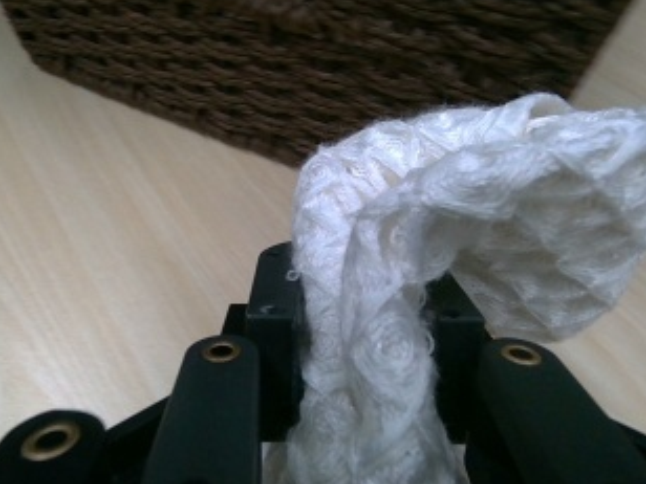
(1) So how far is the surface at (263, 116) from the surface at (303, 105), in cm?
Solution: Roughly 2.1 cm.
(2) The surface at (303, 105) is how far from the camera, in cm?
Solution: Roughly 18.2 cm.
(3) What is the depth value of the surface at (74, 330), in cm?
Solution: Roughly 15.9 cm.
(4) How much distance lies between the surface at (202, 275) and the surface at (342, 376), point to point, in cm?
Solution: Roughly 11.0 cm.
